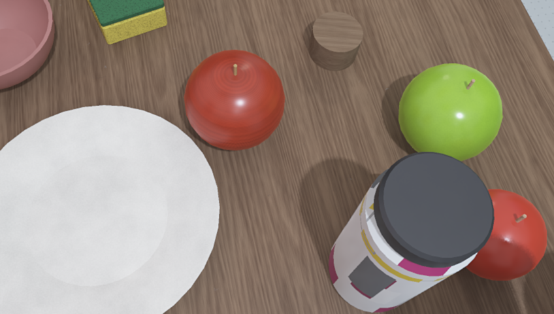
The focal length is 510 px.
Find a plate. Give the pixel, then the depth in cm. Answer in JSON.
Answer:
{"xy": [103, 214], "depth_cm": 39.0}

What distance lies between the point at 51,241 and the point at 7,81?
130 mm

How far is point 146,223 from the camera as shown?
15.35 inches

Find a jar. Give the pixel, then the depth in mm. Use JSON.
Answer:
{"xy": [411, 231], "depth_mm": 256}

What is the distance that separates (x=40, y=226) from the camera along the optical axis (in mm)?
383

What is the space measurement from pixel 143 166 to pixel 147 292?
101 mm

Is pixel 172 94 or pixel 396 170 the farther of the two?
pixel 172 94

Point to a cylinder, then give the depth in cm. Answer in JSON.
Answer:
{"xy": [335, 40], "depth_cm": 45.0}

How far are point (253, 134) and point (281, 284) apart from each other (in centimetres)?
11.4

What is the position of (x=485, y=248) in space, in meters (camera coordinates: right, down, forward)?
(0.144, 0.063, 0.353)

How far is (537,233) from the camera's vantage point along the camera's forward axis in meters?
0.353

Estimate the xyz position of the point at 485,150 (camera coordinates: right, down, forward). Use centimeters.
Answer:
(18.2, -0.5, 44.6)

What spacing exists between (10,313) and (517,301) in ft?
1.198

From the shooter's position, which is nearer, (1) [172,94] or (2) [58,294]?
(2) [58,294]

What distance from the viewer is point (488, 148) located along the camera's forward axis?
44.8cm

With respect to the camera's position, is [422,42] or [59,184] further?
[422,42]

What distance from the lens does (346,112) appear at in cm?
45.2

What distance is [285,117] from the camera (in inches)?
17.51

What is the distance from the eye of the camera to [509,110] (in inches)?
18.38

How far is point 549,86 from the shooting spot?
1.582 ft
